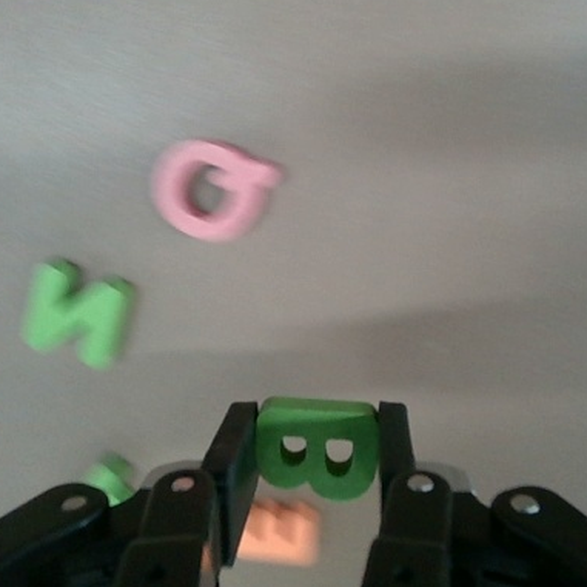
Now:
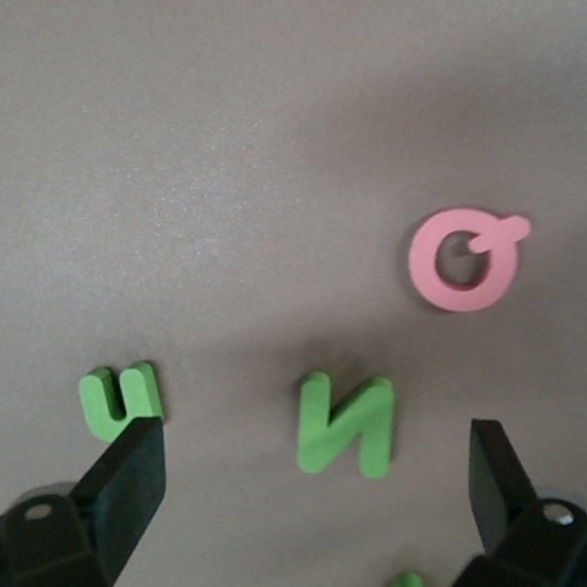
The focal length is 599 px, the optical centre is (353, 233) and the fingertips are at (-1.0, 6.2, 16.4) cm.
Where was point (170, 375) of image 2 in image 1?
out of view
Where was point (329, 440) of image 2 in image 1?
[59, 326]
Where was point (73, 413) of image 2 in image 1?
out of view
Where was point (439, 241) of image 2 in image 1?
[188, 168]
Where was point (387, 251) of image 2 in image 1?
[140, 166]
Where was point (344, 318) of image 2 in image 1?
[93, 216]
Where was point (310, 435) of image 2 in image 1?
[41, 317]
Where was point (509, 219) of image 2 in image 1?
[262, 166]
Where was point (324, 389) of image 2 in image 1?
[61, 278]
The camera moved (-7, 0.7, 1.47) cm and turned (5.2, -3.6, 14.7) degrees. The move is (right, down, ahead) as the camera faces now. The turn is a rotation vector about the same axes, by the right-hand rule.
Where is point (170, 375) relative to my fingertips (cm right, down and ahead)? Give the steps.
In image 1: out of view, so can't triangulate
Estimated depth ≈ 20.2 cm
Right of the camera = (x - centre x) × depth / focal length = (170 - 353) × 20.2 / 599 = -6.2 cm
Down from the camera = (y - centre y) × depth / focal length = (375 - 233) × 20.2 / 599 = 4.8 cm
From the fingertips = (right, down, depth) - fingertips = (-6.2, 4.8, 20.2) - (-1.0, 6.2, 16.4) = (-5.2, -1.4, 3.8) cm
Would closing now pinch that exact spot? no
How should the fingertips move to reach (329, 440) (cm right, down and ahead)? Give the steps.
In image 1: (59, 326)
Lens distortion: small
Corrected for the turn = (59, 326) rotated by (-5.2, 3.6, -14.7) degrees = (137, 446)
Parallax in x = 137 - 329 = -192 px
Pixels from centre = 137 - 353 = -216 px
Depth = (focal length × move right - pixels from centre × move ahead) / parallax = (599 × (-7) - (-216) × 1.47) / (-192) = (-4193 - (-317.52)) / (-192) = -3875.48 / (-192) = 20.2 cm
Right of the camera = (x - centre x) × depth / focal length = (329 - 353) × 20.2 / 599 = -0.8 cm
Down from the camera = (y - centre y) × depth / focal length = (440 - 233) × 20.2 / 599 = 7.0 cm
From the fingertips = (right, down, depth) - fingertips = (-0.8, 7.0, 20.2) - (-1.0, 6.2, 16.4) = (0.2, 0.8, 3.8) cm
Would closing now pinch that exact spot? no
